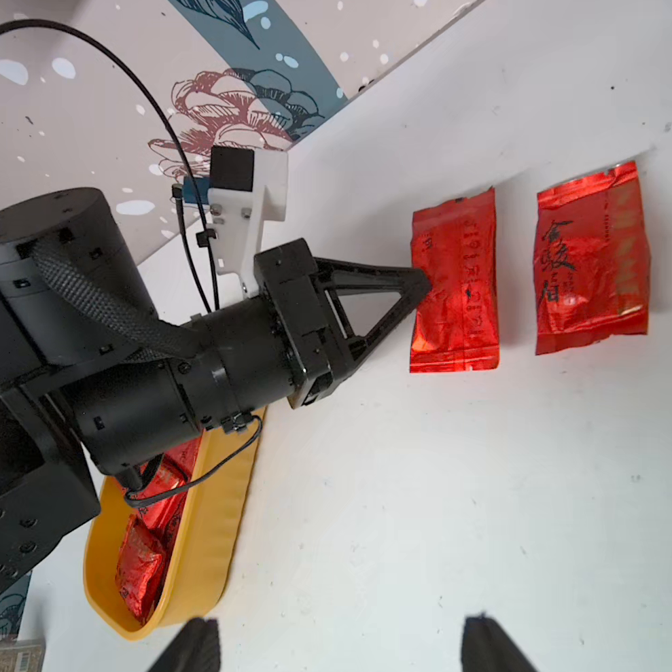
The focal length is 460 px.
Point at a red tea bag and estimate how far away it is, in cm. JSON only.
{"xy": [589, 251], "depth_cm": 25.0}
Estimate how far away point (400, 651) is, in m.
0.282
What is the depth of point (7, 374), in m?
0.188
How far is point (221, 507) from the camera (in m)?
0.386
